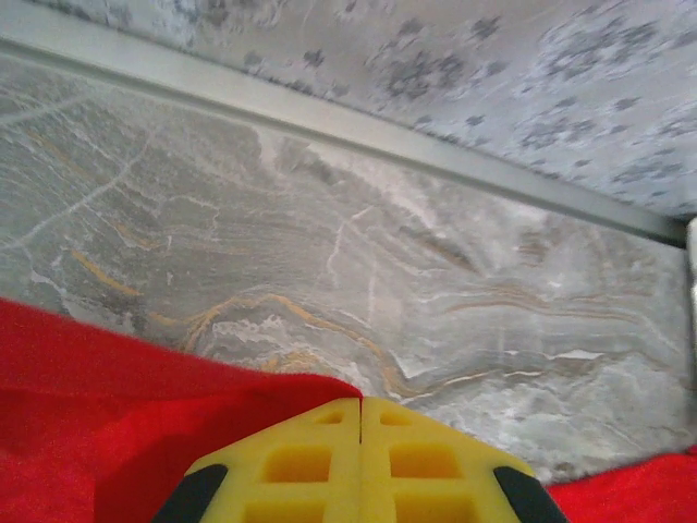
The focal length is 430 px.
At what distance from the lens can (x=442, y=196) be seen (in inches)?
10.89

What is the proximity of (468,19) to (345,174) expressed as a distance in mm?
97

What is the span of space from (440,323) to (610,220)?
245mm

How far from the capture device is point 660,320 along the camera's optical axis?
391 mm

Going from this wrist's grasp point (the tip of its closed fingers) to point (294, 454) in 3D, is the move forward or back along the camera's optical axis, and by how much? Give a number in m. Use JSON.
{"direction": "back", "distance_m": 0.022}

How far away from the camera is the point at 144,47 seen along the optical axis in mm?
211

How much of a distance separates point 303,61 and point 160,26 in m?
0.07

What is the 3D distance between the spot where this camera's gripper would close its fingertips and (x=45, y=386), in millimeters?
130

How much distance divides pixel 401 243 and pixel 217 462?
7.97 inches

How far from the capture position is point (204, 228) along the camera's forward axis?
0.20 metres

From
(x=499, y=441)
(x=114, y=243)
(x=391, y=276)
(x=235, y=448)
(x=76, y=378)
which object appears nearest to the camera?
(x=235, y=448)

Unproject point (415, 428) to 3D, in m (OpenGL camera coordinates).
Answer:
(0.011, -0.029, -0.074)

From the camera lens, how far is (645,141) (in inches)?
11.58

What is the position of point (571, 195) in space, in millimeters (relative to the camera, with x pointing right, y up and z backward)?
(192, 59, -375)

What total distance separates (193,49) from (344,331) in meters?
0.17

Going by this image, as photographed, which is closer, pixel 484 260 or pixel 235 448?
pixel 235 448

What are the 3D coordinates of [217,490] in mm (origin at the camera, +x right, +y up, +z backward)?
(-18, -31, -57)

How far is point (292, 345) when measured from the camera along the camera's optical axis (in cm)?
21.4

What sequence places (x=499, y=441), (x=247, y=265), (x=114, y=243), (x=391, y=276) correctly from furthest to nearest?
(x=499, y=441), (x=391, y=276), (x=247, y=265), (x=114, y=243)

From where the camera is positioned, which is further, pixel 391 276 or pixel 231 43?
pixel 391 276

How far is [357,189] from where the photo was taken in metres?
0.25

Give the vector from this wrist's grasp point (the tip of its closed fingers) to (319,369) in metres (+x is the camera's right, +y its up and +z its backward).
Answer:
(-0.019, -0.020, -0.127)

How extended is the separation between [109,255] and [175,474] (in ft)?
0.31

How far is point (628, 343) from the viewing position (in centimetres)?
36.1

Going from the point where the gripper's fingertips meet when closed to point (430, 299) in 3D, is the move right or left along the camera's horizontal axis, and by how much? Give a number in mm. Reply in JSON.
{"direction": "right", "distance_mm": 46}

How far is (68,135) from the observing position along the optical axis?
0.582 feet
